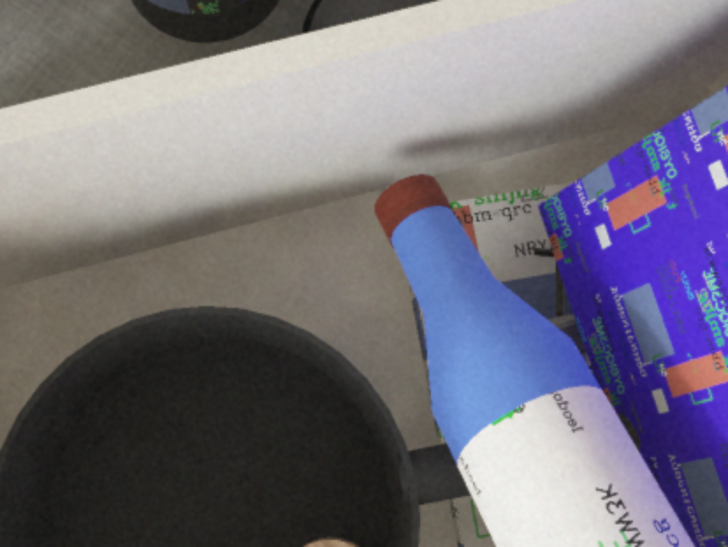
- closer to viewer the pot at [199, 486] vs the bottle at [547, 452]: The bottle
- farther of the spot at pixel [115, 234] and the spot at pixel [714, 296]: The spot at pixel [115, 234]
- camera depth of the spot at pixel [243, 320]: 45.7 cm
